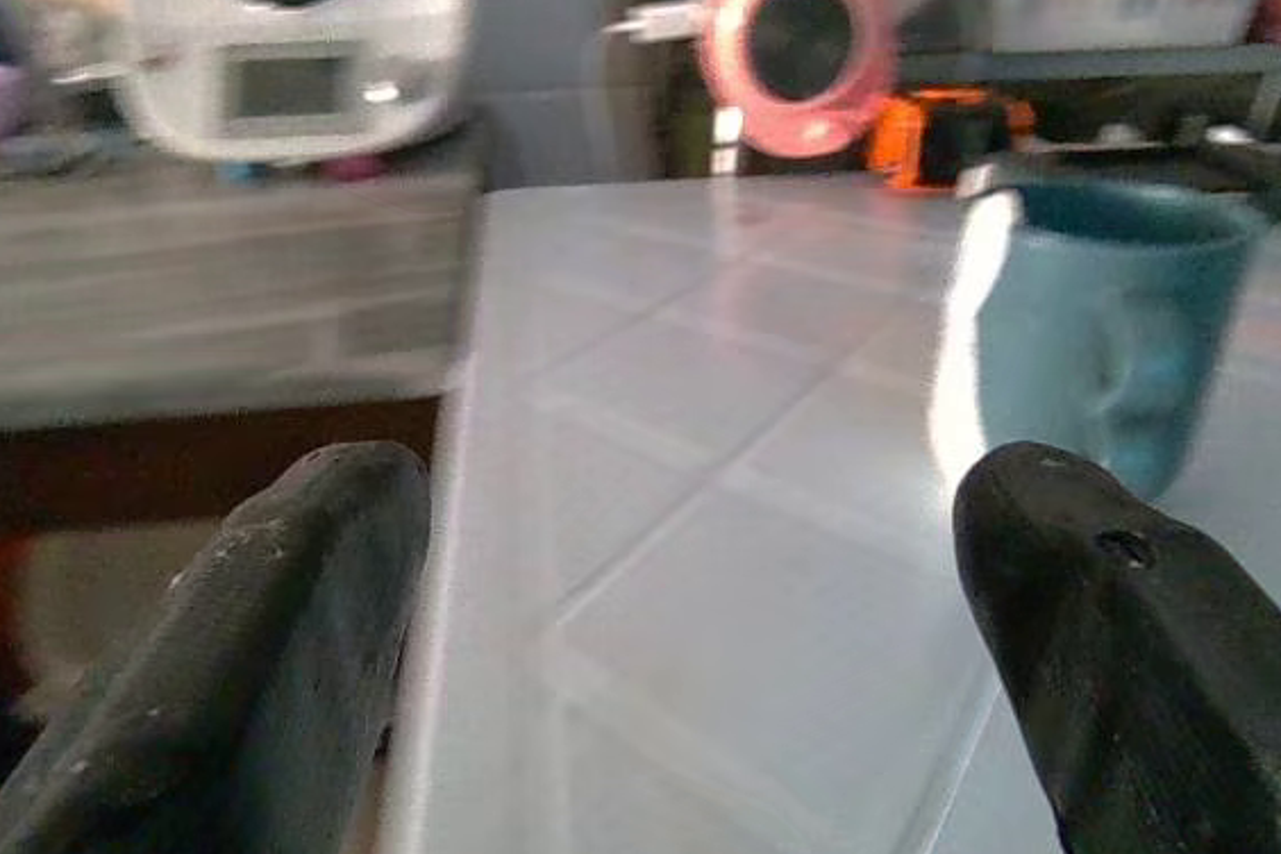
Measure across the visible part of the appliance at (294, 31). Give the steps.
Actual size ≈ 28.5 cm
Edges: (121, 31), (473, 31)
Size in pixels = 473 - 121 = 352 px
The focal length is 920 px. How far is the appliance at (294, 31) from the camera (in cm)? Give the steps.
Distance from the camera = focal length * actual size / size in pixels = 920 * 28.5 / 352 = 74.5 cm
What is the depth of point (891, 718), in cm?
21.7
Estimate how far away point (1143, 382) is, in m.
0.24
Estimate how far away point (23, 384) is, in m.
0.40
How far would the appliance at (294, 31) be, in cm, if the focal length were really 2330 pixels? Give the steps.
Distance from the camera = focal length * actual size / size in pixels = 2330 * 28.5 / 352 = 188.7 cm
